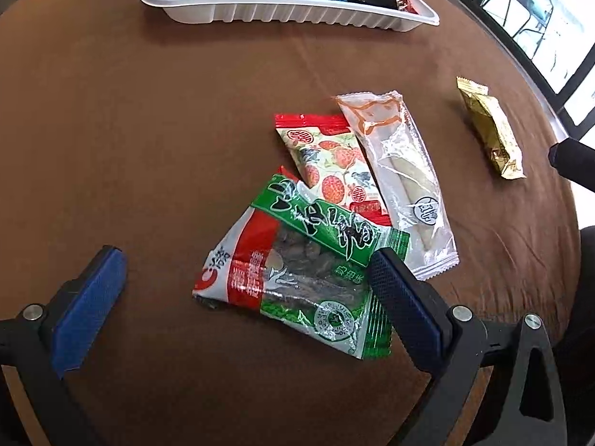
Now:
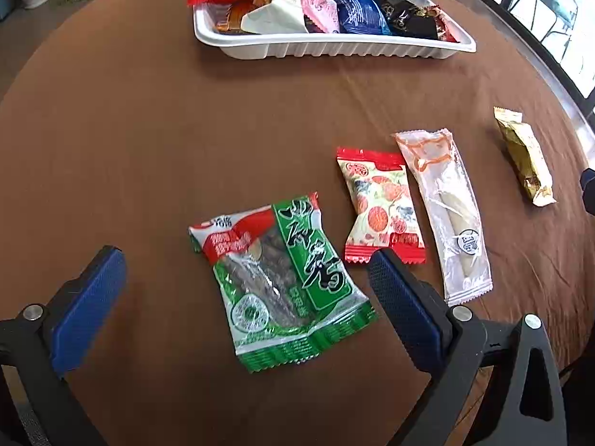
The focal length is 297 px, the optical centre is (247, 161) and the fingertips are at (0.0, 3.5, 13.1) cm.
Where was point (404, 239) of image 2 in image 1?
[365, 208]
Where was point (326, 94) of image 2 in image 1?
[274, 61]
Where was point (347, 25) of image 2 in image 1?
out of view
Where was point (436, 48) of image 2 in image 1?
[395, 18]
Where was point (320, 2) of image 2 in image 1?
out of view
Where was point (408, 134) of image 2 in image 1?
[351, 96]
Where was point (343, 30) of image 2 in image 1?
out of view
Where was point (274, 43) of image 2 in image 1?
[219, 4]
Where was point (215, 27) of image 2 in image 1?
out of view
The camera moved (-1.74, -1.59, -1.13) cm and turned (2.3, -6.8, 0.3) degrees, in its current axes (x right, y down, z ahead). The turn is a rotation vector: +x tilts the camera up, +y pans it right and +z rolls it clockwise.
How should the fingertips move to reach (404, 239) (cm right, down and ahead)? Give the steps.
Match in image 1: (365, 208)
Lens distortion: too large to triangulate
Depth ≈ 14.0 cm
Right of the camera ≈ 8.5 cm
Down from the camera ≈ 4.2 cm
From the fingertips = (right, down, depth) − fingertips = (8.5, 4.2, 14.0) − (0.0, 3.5, 13.1) = (8.5, 0.7, 0.9) cm
If I closed now, would that point be between the fingertips? no
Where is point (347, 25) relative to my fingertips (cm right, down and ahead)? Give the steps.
Match in image 1: out of view, so can't triangulate
Depth ≈ 24.7 cm
Right of the camera ≈ 9.4 cm
Down from the camera ≈ -12.9 cm
From the fingertips = (right, down, depth) − fingertips = (9.4, -12.9, 24.7) − (0.0, 3.5, 13.1) = (9.4, -16.4, 11.6) cm
If I closed now, would that point be between the fingertips? no
